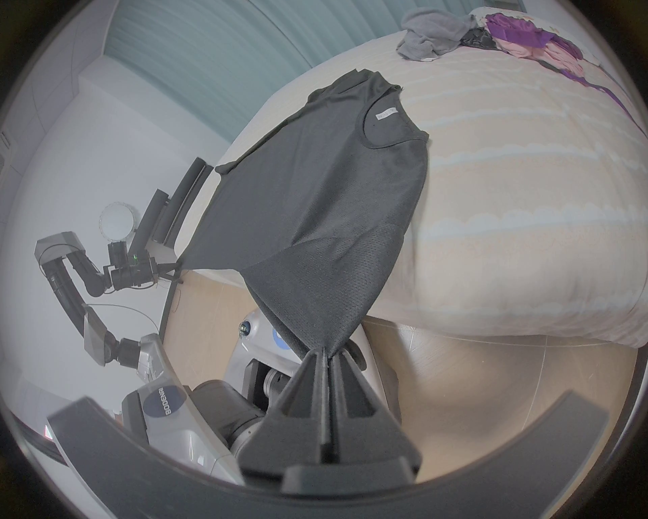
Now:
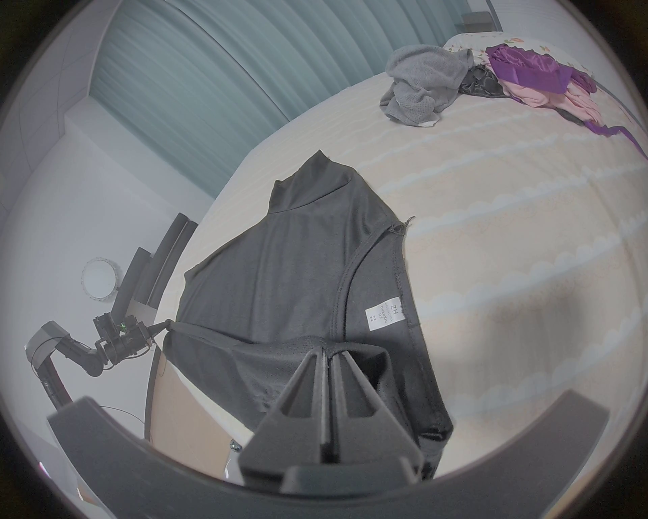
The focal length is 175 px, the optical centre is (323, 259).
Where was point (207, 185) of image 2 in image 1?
[225, 131]
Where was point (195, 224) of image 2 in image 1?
[212, 167]
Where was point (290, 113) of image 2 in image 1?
[314, 61]
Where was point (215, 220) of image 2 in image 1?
[242, 143]
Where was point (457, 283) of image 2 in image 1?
[427, 116]
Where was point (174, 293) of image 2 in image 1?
[200, 205]
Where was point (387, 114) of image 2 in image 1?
[399, 53]
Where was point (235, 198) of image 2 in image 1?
[263, 123]
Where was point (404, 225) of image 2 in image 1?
[398, 98]
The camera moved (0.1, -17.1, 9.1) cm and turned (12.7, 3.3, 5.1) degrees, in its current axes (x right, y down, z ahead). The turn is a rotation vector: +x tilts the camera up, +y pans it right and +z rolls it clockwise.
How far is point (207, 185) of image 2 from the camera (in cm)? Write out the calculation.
In image 1: (225, 131)
Lens distortion: too large to triangulate
Depth by eye: about 205.3 cm
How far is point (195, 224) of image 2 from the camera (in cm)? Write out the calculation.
In image 1: (212, 167)
Lens distortion: too large to triangulate
Depth by eye: about 198.7 cm
